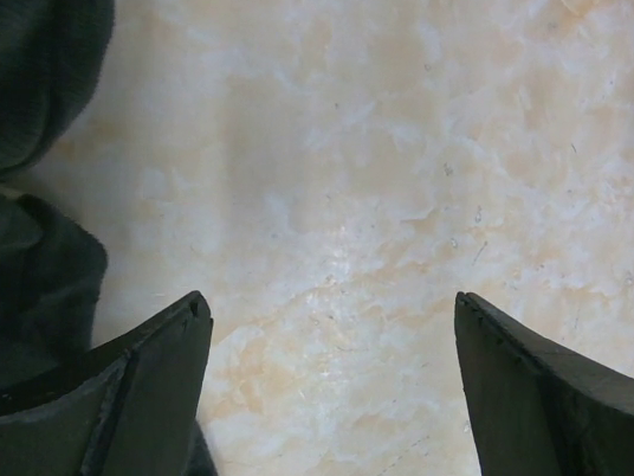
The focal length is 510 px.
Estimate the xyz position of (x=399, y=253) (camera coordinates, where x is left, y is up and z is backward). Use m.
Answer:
(-0.050, -0.010, -0.311)

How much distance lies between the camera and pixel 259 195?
0.277 metres

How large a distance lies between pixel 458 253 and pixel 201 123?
0.579ft

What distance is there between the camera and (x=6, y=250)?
0.180 meters

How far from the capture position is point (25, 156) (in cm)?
17.1

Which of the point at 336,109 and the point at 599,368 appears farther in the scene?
the point at 336,109

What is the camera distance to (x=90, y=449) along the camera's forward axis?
0.249 feet

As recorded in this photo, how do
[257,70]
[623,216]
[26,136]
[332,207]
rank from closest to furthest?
[26,136] → [257,70] → [332,207] → [623,216]

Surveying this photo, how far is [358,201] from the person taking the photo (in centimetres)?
29.8

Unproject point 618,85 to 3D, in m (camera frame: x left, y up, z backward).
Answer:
(-0.216, 0.109, -0.357)

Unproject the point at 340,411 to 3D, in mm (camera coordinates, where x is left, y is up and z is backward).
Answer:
(-14, -106, -311)

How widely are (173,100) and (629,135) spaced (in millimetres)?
321

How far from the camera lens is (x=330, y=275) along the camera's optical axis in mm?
297

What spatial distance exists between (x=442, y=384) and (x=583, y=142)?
0.638ft

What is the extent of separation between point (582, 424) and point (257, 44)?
242mm

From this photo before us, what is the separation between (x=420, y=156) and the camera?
1.012 feet

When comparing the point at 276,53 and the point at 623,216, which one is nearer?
the point at 276,53

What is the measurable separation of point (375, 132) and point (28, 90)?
0.598 feet

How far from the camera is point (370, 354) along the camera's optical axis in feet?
1.029

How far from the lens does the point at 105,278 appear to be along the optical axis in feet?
0.835

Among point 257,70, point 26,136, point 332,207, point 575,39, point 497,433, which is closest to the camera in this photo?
point 497,433

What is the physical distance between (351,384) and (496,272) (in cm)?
12.2
